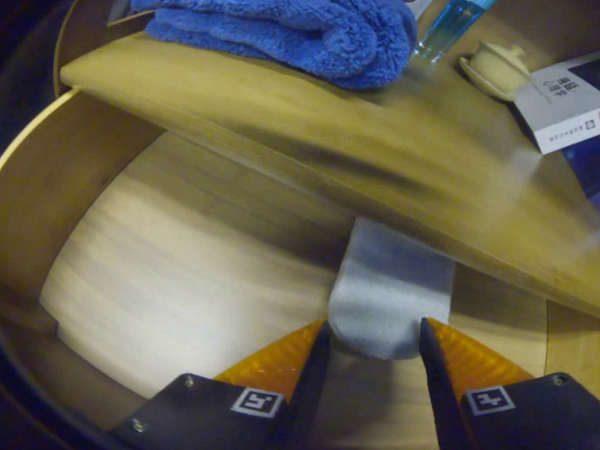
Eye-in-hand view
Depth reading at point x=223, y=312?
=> 16.6 centimeters
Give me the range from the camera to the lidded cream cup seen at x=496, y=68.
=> 19.9 centimeters
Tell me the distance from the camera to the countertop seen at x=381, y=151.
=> 10.8 centimeters
